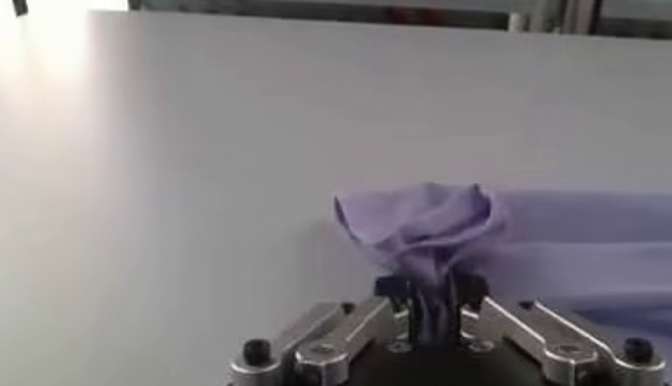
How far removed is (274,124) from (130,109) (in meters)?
0.098

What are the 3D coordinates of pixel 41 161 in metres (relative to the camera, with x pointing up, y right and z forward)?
(0.018, -0.162, 0.333)

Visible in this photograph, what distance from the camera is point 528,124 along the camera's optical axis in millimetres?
377

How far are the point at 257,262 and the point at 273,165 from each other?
0.276 ft

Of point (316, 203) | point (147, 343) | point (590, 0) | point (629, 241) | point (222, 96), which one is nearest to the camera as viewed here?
point (147, 343)

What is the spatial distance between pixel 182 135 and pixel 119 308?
0.481 feet

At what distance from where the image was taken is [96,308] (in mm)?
239

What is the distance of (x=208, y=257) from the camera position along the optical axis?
10.44 inches

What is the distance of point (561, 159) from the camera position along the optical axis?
1.113 ft

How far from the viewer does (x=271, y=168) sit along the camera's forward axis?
0.330 metres

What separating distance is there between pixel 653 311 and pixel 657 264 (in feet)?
0.084

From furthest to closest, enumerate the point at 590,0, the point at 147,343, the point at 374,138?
the point at 590,0, the point at 374,138, the point at 147,343

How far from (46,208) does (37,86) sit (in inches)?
6.33

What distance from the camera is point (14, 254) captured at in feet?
0.875

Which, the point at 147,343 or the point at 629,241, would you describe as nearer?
the point at 147,343

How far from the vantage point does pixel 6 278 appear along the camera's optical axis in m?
0.254

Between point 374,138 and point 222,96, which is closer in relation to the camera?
point 374,138

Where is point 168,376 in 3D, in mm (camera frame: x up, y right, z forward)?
(-63, -58, 212)

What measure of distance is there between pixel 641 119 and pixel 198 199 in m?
0.304

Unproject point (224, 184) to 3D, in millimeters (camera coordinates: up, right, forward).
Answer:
(5, -59, 315)

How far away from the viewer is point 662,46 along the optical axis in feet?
1.689

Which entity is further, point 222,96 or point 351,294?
point 222,96

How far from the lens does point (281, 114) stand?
386 millimetres
